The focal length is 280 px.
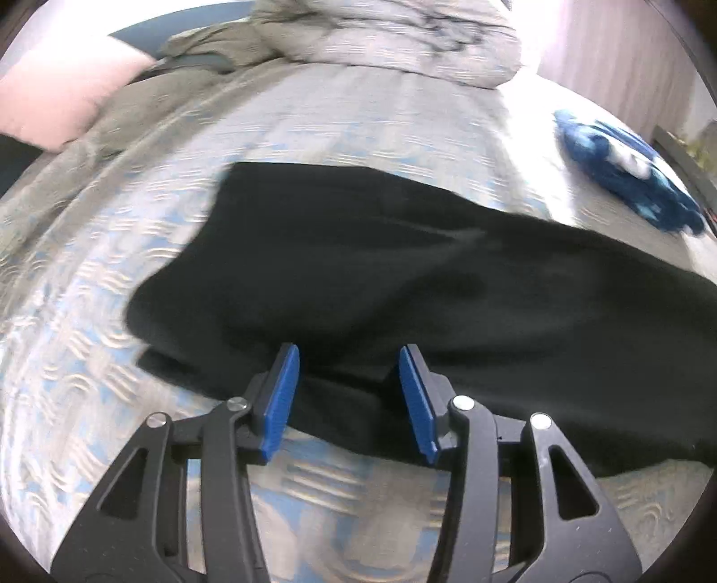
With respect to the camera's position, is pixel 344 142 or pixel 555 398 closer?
pixel 555 398

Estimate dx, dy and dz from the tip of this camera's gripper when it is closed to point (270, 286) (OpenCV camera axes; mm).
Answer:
(-38, -34, 3)

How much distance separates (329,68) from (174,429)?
1.860 feet

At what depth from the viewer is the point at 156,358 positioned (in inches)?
4.68

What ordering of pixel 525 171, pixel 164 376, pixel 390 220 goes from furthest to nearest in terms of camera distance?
1. pixel 525 171
2. pixel 390 220
3. pixel 164 376

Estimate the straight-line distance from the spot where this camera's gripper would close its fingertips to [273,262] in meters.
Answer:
0.063

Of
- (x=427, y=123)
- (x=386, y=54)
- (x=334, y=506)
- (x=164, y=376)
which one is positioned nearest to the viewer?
(x=334, y=506)

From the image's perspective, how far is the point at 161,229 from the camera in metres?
0.163

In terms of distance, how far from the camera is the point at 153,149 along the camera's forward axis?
0.250 meters

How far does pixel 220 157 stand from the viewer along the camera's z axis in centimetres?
21.8

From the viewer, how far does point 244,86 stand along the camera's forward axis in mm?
351

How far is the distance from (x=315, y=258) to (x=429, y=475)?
11.9cm

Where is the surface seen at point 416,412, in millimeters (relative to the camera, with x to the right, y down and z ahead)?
(23, 42, 81)

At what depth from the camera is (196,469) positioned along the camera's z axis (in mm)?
88

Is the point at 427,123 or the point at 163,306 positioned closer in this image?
the point at 163,306

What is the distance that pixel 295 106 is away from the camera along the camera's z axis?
0.281m

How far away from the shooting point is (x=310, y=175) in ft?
0.606

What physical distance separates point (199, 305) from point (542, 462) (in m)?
0.155

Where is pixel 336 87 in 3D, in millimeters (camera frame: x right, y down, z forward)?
(-15, -283, 323)

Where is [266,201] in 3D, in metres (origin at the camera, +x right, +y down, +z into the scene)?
(-0.055, -0.056, 0.176)

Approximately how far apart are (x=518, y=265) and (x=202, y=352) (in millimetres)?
181

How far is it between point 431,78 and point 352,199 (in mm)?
397

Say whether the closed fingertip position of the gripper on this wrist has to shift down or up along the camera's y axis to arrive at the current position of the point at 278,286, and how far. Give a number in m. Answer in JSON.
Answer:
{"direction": "up", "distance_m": 0.034}

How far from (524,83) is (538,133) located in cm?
50.5

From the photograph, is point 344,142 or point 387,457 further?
point 344,142

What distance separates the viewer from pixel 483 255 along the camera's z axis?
14.6 cm

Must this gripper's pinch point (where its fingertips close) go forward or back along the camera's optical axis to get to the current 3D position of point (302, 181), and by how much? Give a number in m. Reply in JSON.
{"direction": "forward", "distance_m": 0.052}
